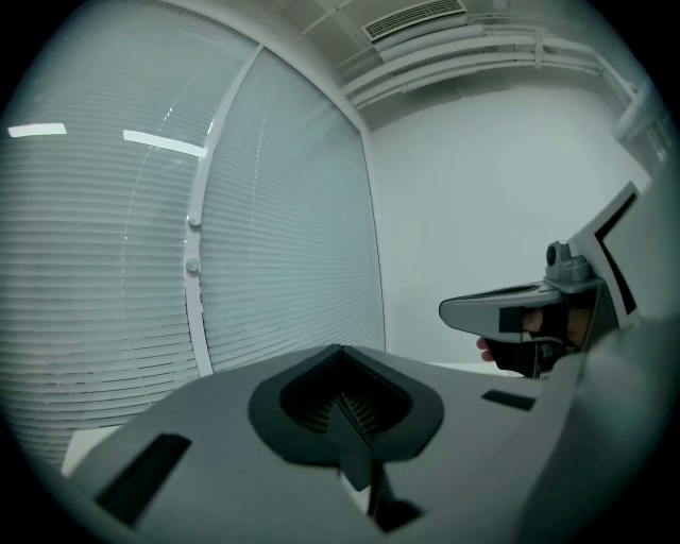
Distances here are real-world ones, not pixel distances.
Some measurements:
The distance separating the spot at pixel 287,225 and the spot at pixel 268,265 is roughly 16.0 centimeters.
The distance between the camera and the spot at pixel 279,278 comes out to 49.8 centimeters.
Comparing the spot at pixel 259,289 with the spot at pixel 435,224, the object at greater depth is the spot at pixel 435,224.
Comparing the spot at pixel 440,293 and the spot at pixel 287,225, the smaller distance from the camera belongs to the spot at pixel 287,225.
